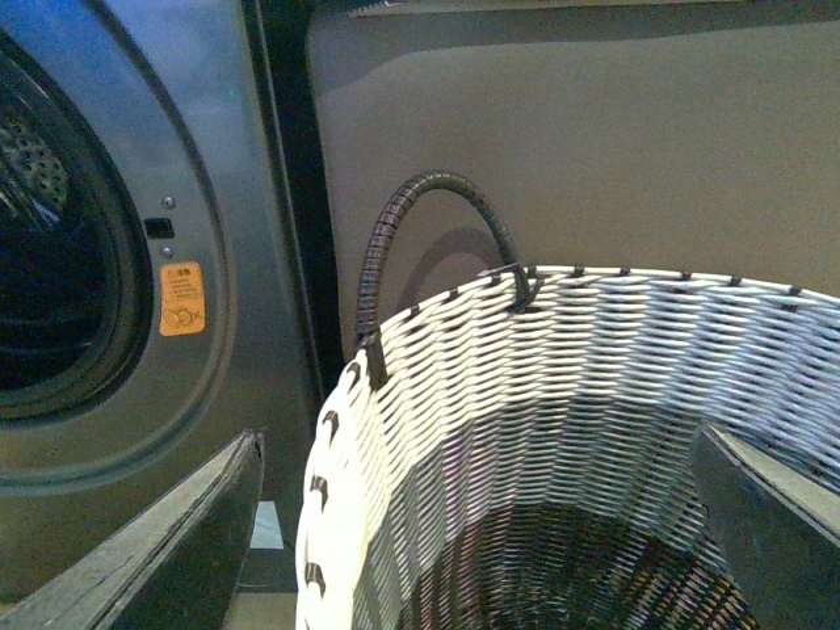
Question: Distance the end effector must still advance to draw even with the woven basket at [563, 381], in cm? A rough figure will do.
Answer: Roughly 25 cm ahead of the tips.

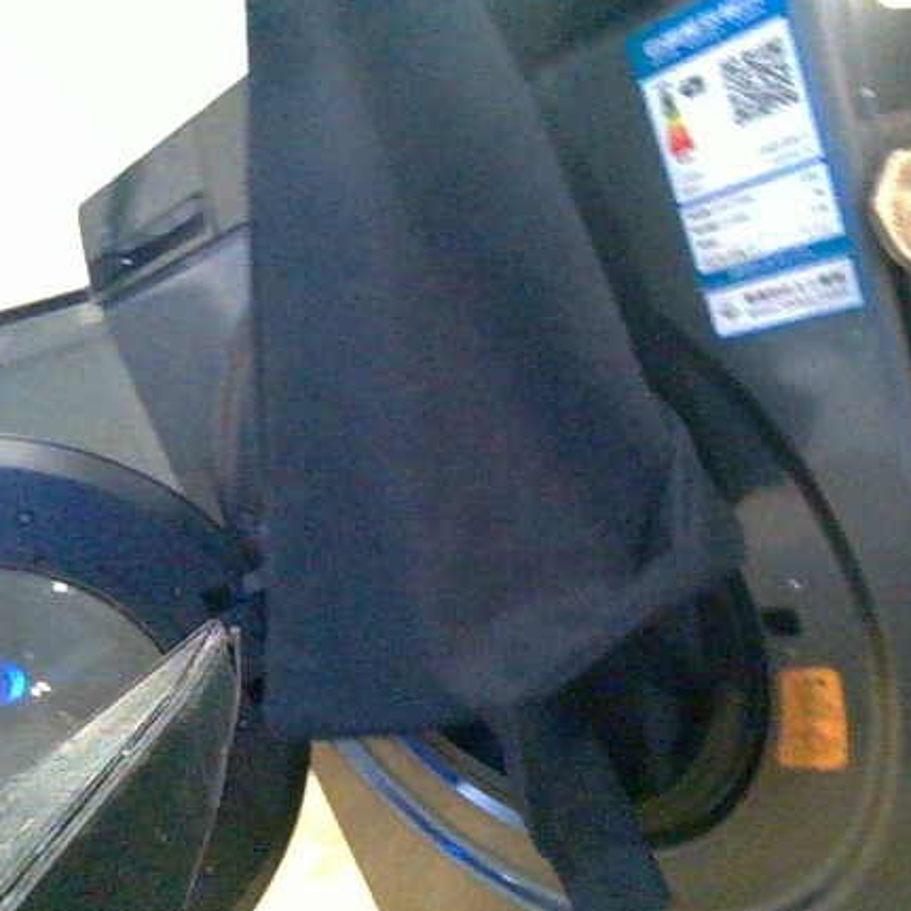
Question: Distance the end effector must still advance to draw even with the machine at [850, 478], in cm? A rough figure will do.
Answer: Roughly 22 cm ahead of the tips.

